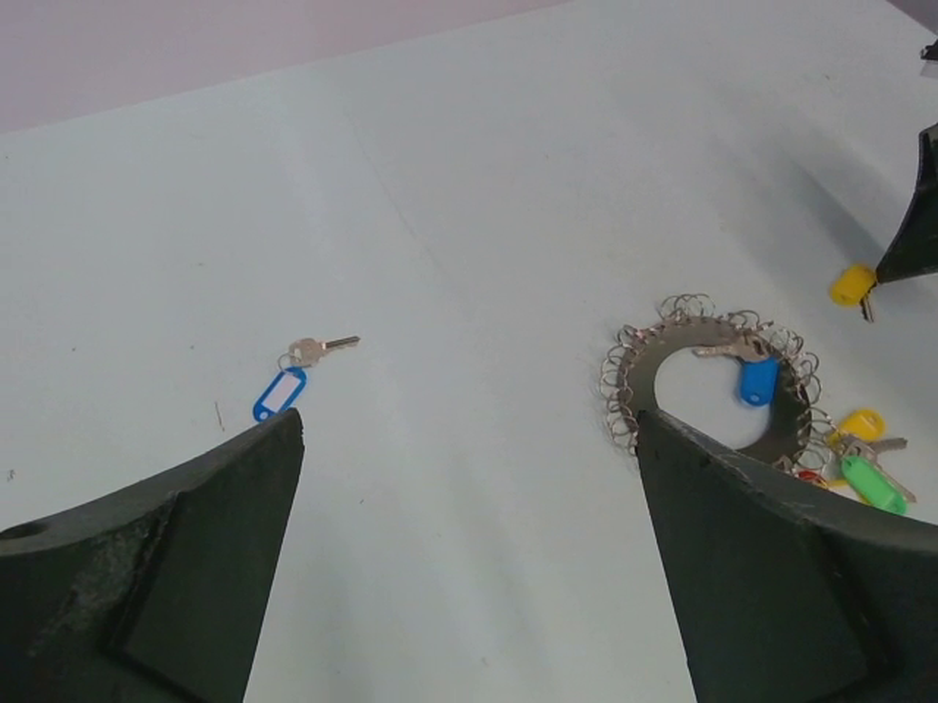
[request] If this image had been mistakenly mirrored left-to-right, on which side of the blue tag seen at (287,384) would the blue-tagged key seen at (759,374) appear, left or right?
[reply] left
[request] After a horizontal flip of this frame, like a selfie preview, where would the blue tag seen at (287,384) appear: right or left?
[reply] right
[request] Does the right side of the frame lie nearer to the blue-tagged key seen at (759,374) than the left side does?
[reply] yes
